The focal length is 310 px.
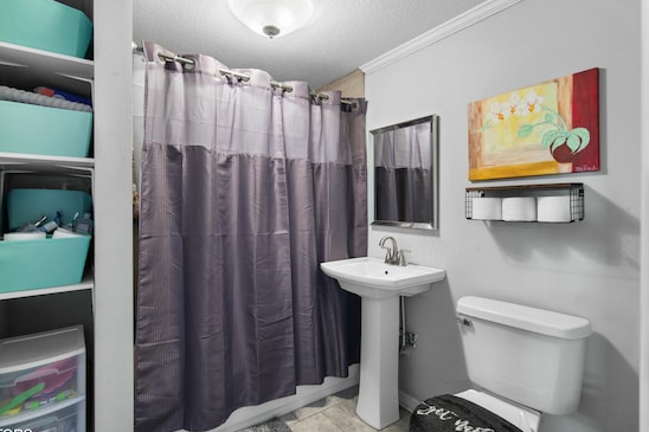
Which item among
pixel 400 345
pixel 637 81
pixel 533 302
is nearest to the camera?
pixel 637 81

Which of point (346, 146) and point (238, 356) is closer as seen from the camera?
point (238, 356)

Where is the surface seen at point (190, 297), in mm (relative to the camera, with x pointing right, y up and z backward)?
(-743, -445, -1692)

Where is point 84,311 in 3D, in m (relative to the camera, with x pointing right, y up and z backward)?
(-1.39, -0.55, -1.74)

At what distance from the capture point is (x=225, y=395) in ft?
5.85

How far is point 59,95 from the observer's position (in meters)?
1.32

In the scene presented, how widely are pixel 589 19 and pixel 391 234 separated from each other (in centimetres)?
147

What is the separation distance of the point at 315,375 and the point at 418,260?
40.0 inches

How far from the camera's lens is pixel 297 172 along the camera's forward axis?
2.08 meters

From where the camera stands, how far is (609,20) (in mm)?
1329

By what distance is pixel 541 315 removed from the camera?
144 cm

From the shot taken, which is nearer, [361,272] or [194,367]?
[194,367]

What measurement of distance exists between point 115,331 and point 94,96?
1.02 metres

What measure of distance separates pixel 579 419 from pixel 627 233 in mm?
817

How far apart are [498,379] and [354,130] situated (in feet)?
5.71

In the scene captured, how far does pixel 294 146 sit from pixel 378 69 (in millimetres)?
866

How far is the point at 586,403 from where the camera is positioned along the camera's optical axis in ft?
4.70

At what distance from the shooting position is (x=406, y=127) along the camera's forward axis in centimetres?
212

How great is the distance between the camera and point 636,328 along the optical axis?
4.32 ft

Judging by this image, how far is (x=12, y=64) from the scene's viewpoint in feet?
4.00

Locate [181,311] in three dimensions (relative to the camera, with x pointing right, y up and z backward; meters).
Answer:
(-0.76, -0.50, -1.63)

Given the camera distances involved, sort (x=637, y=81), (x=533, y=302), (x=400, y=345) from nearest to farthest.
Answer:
1. (x=637, y=81)
2. (x=533, y=302)
3. (x=400, y=345)

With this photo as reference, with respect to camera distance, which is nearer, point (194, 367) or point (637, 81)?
point (637, 81)
